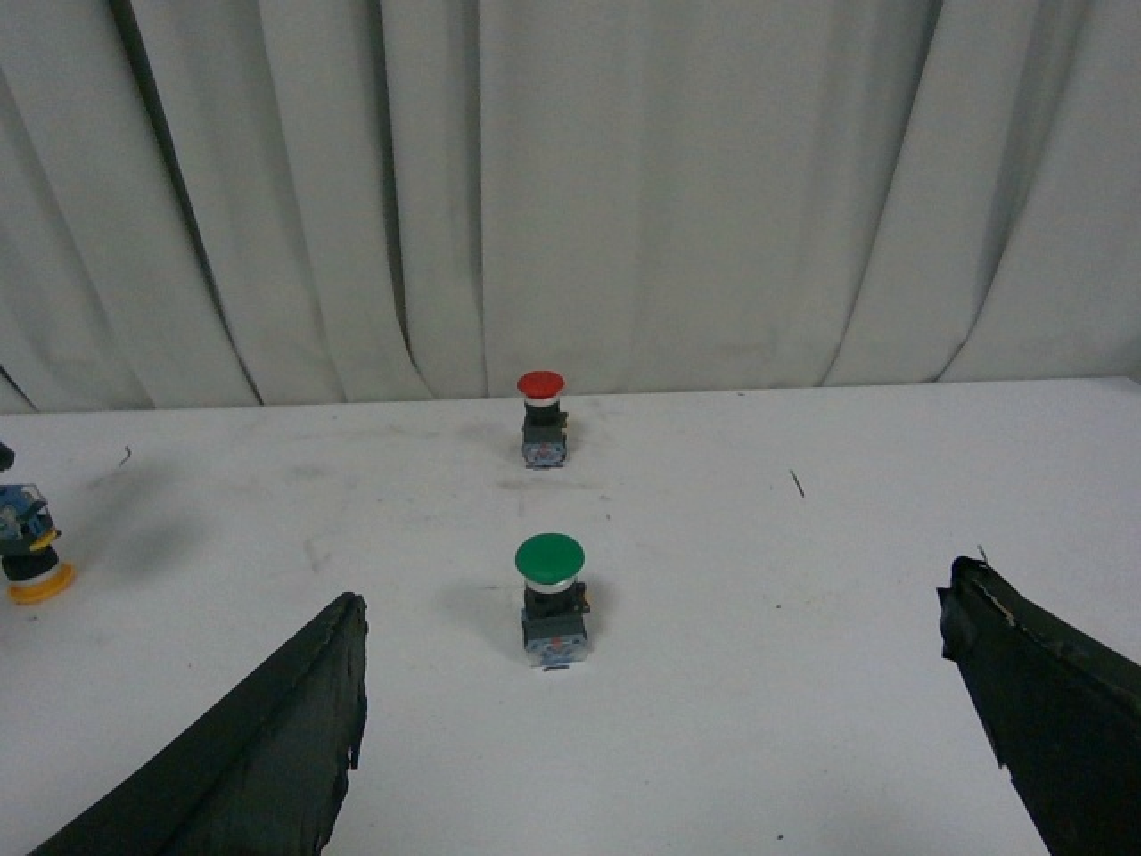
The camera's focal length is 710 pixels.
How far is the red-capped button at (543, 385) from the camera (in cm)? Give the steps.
Physical size ≈ 3.7 cm
Edge pixels: (517, 385), (564, 385)
Apparent size = 564 - 517 = 47 px
Depth = focal length × physical size / apparent size = 710 × 3.7 / 47 = 55.9 cm
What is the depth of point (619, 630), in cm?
44.3
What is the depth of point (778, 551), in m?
0.503
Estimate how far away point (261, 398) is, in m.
0.709
